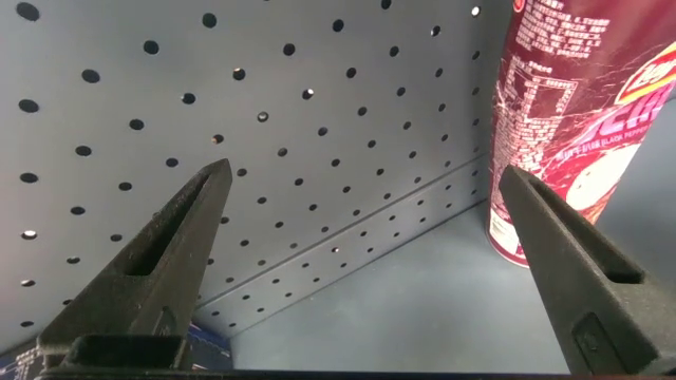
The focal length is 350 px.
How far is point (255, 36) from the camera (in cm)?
14.5
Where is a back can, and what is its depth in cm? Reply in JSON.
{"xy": [571, 116], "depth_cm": 15.3}
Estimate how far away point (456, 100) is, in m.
0.217
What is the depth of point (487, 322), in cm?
24.0
